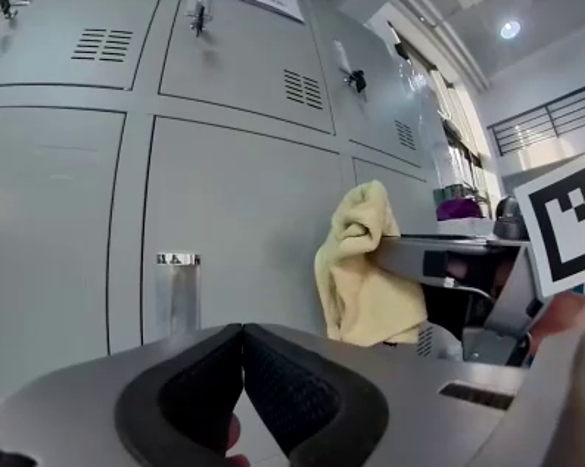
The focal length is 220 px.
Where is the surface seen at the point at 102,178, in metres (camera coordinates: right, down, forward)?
(-0.172, -0.049, 0.152)

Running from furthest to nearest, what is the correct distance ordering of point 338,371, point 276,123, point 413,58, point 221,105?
1. point 413,58
2. point 276,123
3. point 221,105
4. point 338,371

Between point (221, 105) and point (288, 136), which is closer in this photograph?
point (221, 105)

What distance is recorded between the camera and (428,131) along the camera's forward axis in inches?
28.59

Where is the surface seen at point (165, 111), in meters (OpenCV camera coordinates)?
(-0.131, -0.133, 0.191)

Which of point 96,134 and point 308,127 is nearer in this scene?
point 96,134

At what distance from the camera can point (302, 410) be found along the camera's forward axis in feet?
0.230

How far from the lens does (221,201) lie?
0.219 m

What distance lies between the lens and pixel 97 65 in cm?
14.6

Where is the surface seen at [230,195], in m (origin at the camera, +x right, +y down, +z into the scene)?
(-0.064, -0.041, 0.225)

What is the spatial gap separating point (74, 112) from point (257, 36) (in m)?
0.295

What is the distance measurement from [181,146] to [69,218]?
0.432 feet

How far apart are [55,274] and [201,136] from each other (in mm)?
201

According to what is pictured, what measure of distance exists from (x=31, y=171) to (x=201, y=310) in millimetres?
215

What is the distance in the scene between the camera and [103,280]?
0.148 meters

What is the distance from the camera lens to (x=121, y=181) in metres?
0.163

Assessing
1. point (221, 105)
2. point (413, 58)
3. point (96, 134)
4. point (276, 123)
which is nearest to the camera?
point (96, 134)

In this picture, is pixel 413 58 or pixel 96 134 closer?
pixel 96 134

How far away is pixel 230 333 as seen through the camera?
0.315 feet

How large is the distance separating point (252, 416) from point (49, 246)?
275 mm

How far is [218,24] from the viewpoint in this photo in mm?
241

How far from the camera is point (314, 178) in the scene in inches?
11.61

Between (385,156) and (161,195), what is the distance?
388 millimetres
